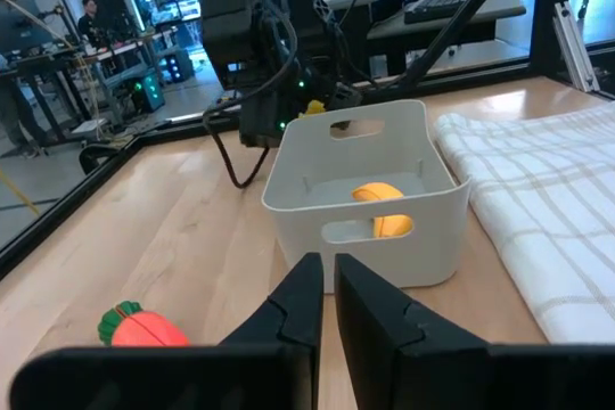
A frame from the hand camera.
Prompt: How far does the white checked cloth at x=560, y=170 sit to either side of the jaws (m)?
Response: 0.221 meters right, roughly.

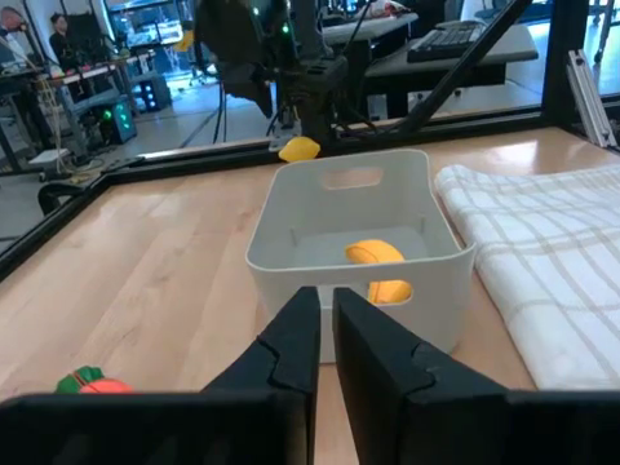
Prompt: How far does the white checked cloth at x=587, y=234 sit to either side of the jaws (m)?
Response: 0.224 meters right, roughly.

